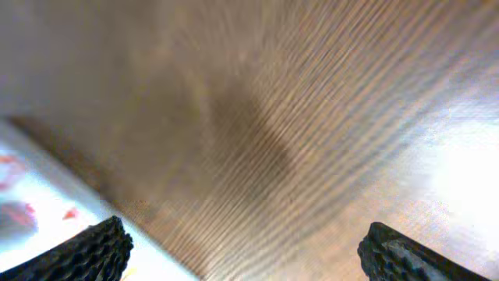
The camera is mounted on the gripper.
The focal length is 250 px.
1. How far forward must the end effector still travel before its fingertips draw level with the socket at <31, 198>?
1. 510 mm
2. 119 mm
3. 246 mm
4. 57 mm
4.
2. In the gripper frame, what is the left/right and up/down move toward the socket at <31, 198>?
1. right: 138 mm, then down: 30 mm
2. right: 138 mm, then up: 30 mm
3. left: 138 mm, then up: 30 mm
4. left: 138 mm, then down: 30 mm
4.
